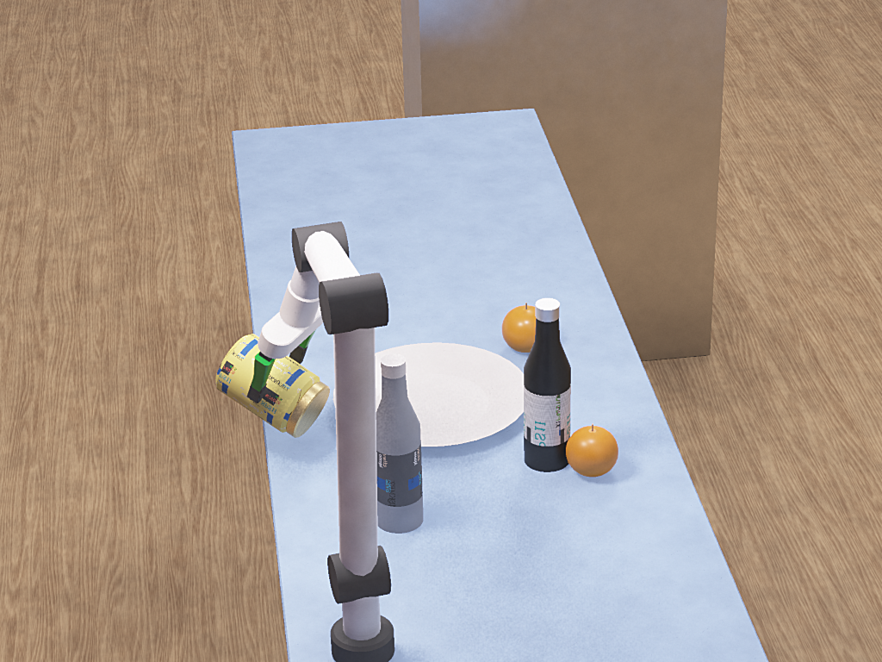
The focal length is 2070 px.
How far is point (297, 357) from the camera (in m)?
2.694
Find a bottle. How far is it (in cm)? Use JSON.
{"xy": [547, 394], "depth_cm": 260.2}
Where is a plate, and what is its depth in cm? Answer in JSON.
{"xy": [457, 390], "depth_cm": 283.1}
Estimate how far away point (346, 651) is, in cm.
230.9
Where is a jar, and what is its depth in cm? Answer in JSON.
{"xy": [283, 390], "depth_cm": 263.3}
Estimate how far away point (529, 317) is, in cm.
288.8
